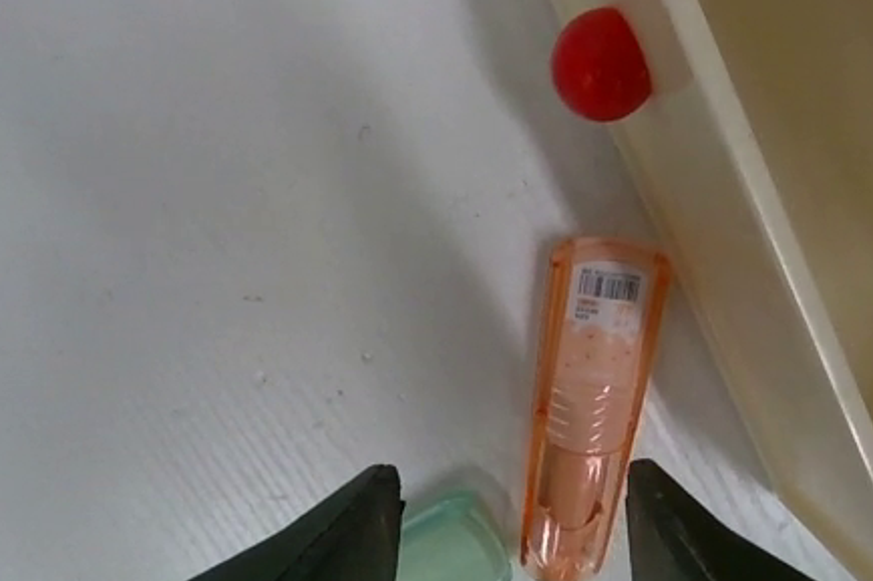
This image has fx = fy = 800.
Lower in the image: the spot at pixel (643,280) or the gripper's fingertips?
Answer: The gripper's fingertips are lower in the image.
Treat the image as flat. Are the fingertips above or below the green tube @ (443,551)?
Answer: In the image, the fingertips are above the green tube @ (443,551).
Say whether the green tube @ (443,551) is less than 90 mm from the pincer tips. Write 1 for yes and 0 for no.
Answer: 1
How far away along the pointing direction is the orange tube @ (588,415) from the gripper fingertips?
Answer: Only counting the approach direction, the orange tube @ (588,415) is forward of the fingertip plane by 30 mm.
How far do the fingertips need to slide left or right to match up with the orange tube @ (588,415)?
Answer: Laterally, the orange tube @ (588,415) lies away from the gripper tips by 16 mm to the right.
